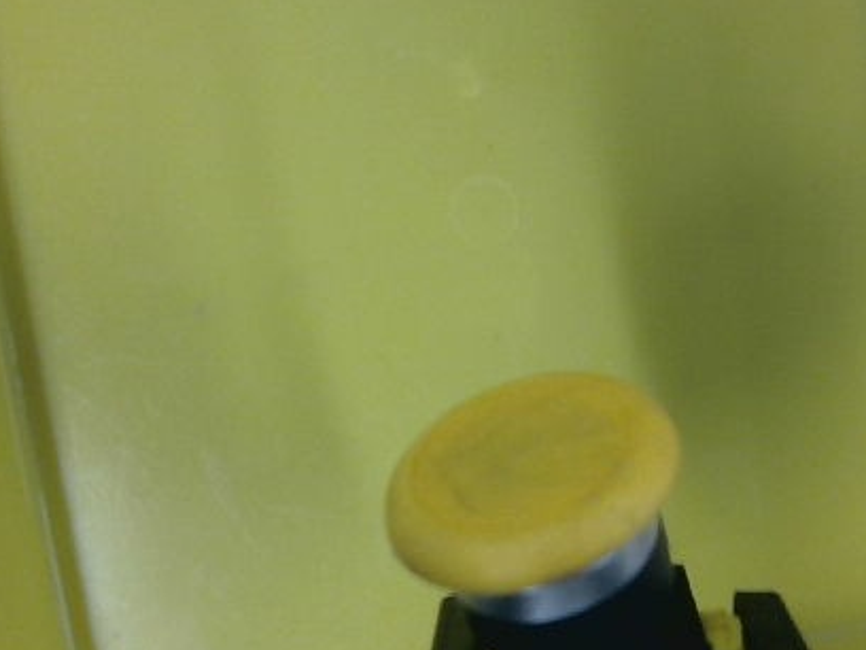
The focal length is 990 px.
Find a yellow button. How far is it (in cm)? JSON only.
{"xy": [535, 479], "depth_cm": 14.5}
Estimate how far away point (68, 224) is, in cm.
21.6
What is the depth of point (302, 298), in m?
0.22
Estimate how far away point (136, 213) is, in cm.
21.7
